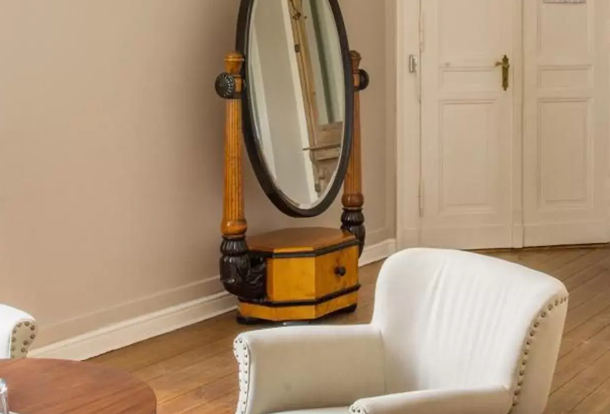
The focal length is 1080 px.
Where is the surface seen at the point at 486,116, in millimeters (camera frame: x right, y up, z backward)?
(1014, 504, -5975)

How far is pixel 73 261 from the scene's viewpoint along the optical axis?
4036mm

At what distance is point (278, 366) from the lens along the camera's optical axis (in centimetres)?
237

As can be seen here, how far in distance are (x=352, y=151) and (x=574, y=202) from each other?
5.72 ft

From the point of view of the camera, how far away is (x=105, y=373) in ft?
7.86

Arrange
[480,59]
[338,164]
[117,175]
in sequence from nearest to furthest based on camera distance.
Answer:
[117,175]
[338,164]
[480,59]

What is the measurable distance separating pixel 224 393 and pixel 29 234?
887mm

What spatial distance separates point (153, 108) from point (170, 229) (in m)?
0.51

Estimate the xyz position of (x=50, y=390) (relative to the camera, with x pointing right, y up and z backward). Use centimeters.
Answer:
(-52, -37, -226)

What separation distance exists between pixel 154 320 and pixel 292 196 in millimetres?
836

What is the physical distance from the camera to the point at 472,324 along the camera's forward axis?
2335 millimetres

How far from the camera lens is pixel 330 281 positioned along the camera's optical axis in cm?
467

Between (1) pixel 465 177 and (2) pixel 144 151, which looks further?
(1) pixel 465 177

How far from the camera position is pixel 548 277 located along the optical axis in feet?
7.20

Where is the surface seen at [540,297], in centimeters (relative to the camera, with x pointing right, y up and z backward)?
(47, -18, -217)

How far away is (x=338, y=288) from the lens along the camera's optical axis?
4743mm

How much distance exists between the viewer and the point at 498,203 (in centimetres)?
606

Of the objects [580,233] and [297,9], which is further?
[580,233]

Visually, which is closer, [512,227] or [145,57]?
[145,57]

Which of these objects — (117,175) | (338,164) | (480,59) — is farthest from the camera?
(480,59)

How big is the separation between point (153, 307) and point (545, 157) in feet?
8.77

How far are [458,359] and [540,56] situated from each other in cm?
397

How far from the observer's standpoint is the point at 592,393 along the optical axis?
3.70 meters
